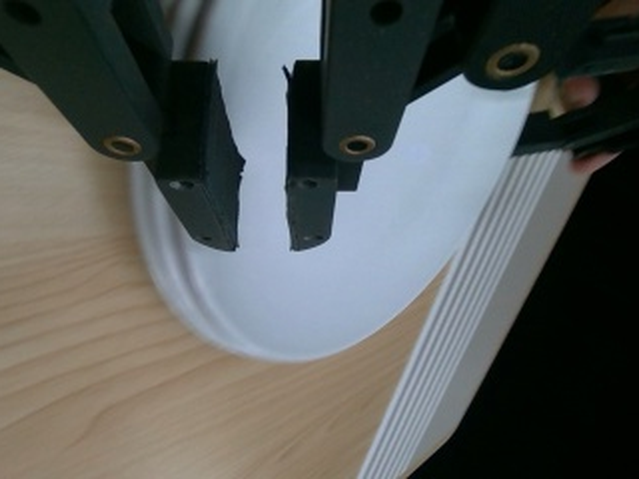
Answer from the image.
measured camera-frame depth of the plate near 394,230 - 22.2 centimetres
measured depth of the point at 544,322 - 113.2 centimetres
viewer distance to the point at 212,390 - 20.1 centimetres
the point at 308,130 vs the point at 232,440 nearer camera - the point at 308,130
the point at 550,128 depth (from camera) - 25.1 centimetres
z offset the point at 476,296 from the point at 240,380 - 23.4 centimetres
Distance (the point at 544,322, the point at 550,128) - 102.4 centimetres
